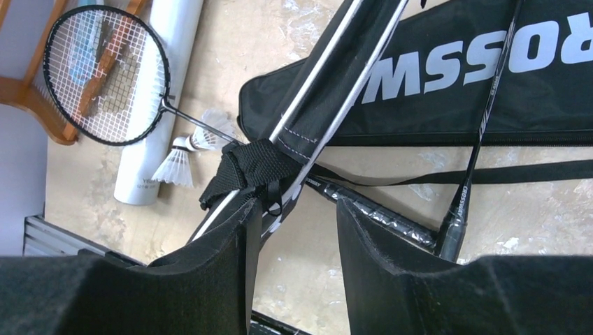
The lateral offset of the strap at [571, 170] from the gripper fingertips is 28.3 centimeters right.
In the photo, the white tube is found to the left of the gripper.
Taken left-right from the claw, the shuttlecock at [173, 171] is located 19.4 centimeters left.
